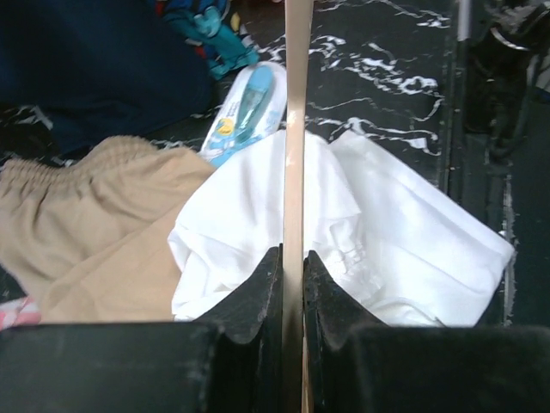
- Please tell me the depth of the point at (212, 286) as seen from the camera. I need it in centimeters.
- approx. 29 cm
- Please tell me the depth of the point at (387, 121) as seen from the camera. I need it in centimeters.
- approx. 43 cm
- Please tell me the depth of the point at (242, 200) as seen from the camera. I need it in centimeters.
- approx. 31 cm
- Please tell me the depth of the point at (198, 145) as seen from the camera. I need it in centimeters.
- approx. 45 cm
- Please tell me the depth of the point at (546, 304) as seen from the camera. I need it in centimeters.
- approx. 35 cm
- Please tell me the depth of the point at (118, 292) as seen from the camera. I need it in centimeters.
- approx. 36 cm
